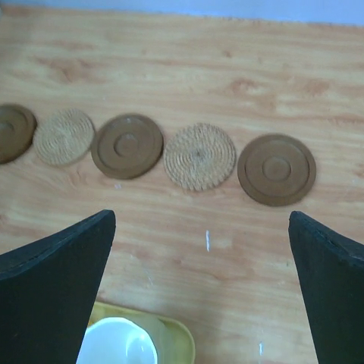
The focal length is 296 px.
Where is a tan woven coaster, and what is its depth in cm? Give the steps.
Pixel: (63, 137)
Opposite edges: (41, 159), (88, 116)
Apparent span = sqrt((88 - 41)^2 + (159 - 116)^2) = 64 px
True span ≈ 9.8 cm
Distance = focal length * true span / apparent span = 296 * 9.8 / 64 = 45.3 cm
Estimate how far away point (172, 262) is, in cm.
38.9
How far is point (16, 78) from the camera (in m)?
0.523
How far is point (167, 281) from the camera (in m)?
0.380
